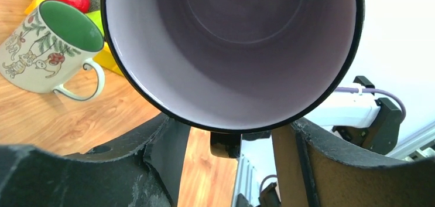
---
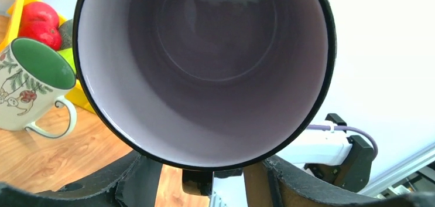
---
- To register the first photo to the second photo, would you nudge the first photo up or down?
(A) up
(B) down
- (B)
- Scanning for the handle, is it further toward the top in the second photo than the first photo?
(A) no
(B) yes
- (A)
